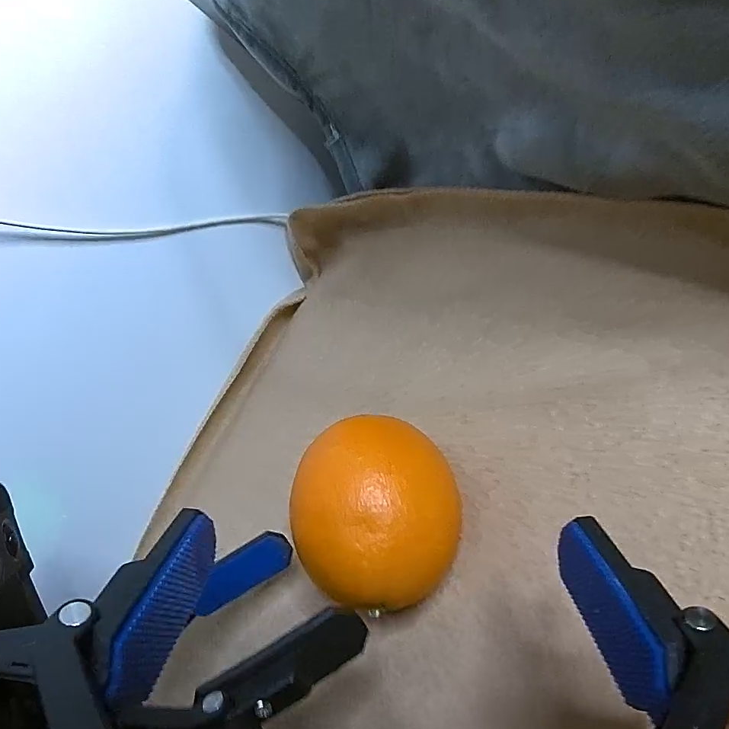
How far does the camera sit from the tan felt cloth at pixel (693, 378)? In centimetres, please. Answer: 14.0cm.
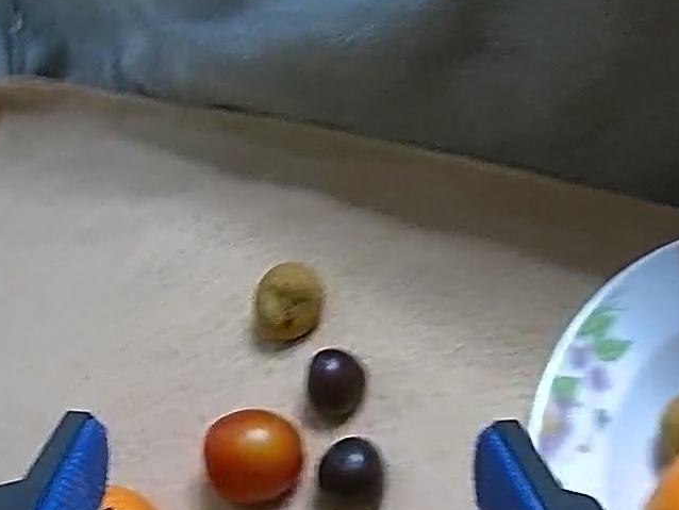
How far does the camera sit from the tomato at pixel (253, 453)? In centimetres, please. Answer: 20.0cm.
